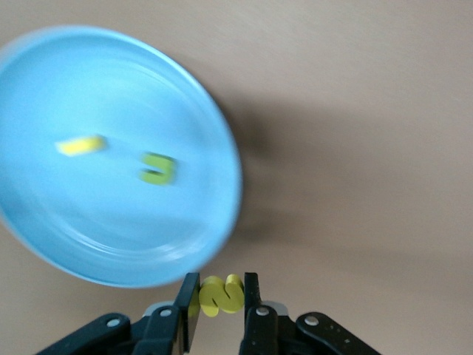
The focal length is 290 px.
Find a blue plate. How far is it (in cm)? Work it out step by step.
Location: (44, 244)
Edge pixels: (120, 34), (120, 286)
Span in the image = 286 - 34 = 252 px
True span ≈ 19.5 cm
Depth = focal length × true span / span in the image = 290 × 19.5 / 252 = 22.4 cm
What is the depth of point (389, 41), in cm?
18.7
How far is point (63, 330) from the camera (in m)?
0.299
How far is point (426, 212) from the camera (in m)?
0.227
